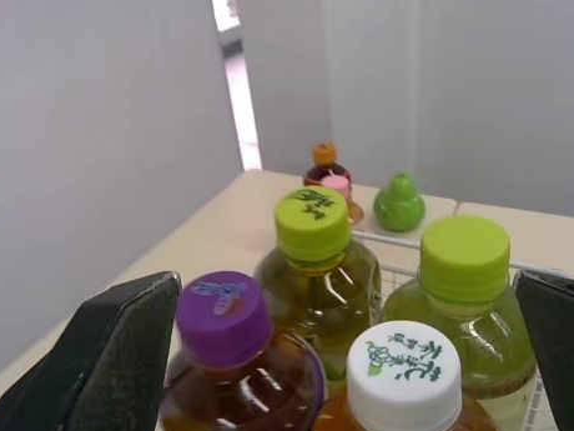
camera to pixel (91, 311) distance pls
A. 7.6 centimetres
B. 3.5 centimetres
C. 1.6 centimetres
A. 7.6 centimetres
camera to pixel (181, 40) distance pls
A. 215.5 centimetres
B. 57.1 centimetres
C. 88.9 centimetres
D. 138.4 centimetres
C. 88.9 centimetres
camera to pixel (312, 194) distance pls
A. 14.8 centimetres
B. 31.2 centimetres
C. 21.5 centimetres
C. 21.5 centimetres
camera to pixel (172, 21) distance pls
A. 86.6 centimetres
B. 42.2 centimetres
A. 86.6 centimetres
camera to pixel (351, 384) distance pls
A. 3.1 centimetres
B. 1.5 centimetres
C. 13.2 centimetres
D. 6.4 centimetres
C. 13.2 centimetres
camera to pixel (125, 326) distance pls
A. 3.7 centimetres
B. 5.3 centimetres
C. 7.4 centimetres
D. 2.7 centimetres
C. 7.4 centimetres
